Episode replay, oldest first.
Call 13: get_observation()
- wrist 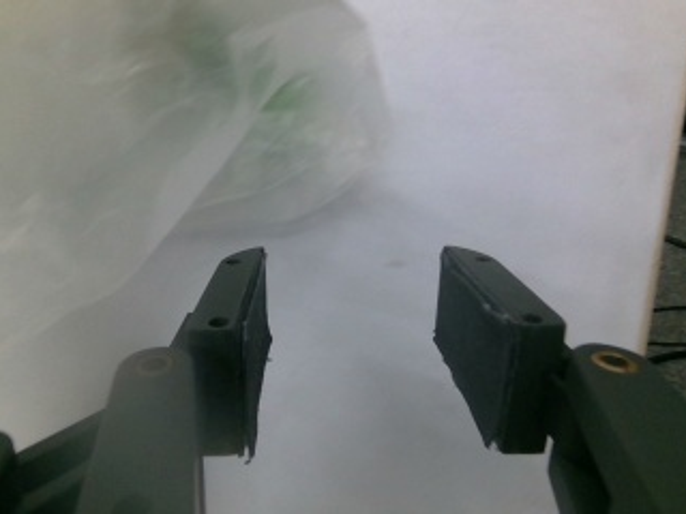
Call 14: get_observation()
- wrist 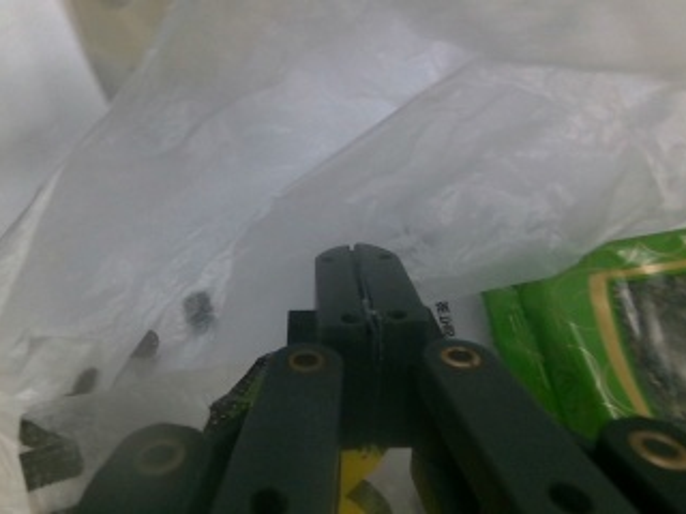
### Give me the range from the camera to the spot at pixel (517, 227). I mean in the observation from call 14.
~14 centimeters

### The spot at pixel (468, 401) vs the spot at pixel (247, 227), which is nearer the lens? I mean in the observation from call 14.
the spot at pixel (468, 401)

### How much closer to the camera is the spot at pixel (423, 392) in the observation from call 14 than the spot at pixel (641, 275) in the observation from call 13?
9 centimeters

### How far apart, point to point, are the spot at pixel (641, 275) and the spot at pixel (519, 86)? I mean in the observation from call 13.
~10 centimeters

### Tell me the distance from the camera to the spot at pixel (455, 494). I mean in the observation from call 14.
~6 centimeters

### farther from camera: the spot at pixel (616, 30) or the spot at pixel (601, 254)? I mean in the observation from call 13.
the spot at pixel (616, 30)

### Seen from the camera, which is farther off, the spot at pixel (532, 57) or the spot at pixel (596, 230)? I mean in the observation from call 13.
the spot at pixel (532, 57)

